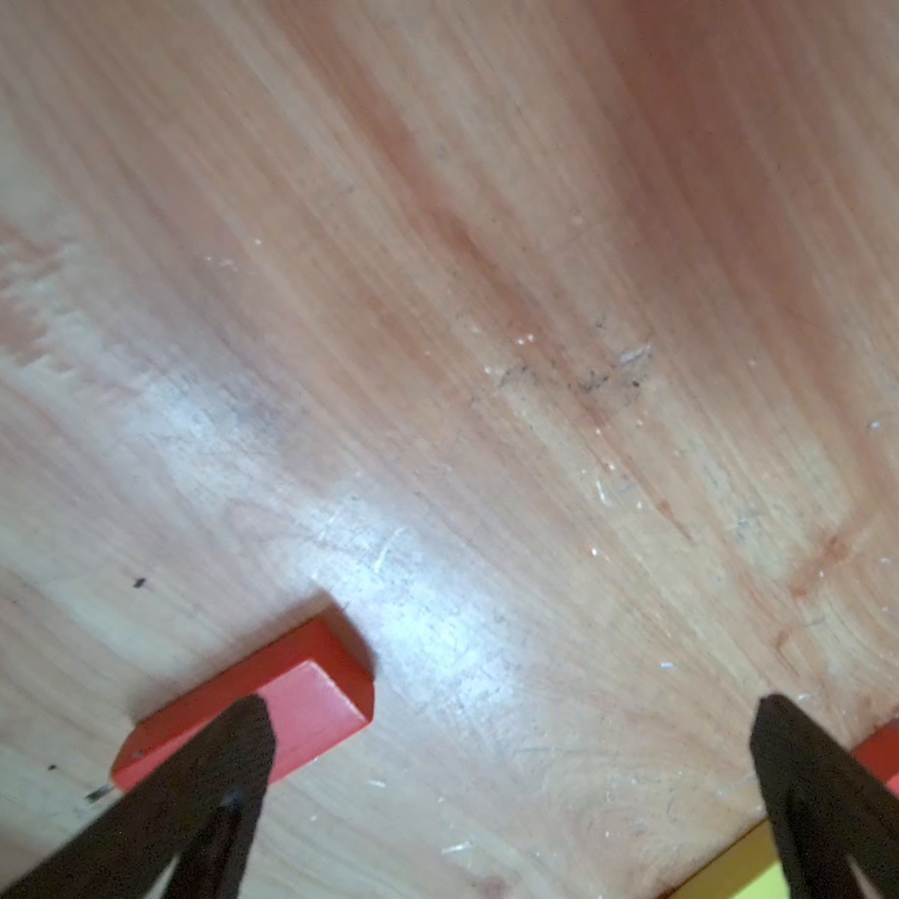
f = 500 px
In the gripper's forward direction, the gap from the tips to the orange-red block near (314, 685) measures 28 millimetres.
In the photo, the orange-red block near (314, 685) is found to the left of the gripper.
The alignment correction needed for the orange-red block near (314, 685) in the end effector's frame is 51 millimetres to the left and 26 millimetres down.
